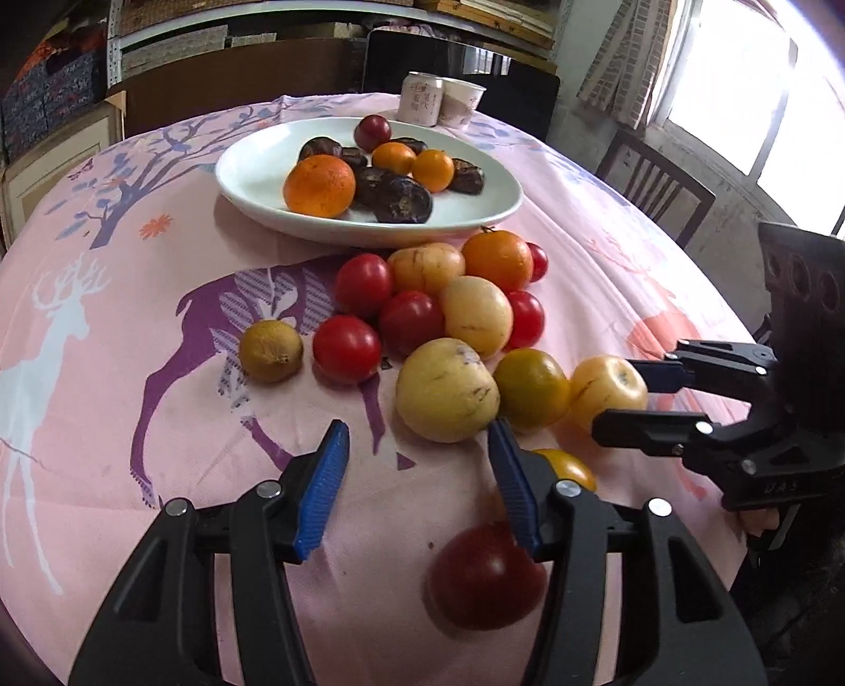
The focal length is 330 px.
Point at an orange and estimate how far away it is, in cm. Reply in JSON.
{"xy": [497, 261], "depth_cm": 16.8}
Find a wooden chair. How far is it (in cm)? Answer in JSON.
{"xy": [655, 185], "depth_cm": 66.1}
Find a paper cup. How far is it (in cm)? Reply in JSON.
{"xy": [462, 101], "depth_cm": 40.3}
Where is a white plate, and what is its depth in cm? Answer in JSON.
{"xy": [238, 174], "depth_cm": 20.3}
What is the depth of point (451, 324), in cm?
14.3
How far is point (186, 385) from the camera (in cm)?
12.5
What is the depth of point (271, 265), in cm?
18.0
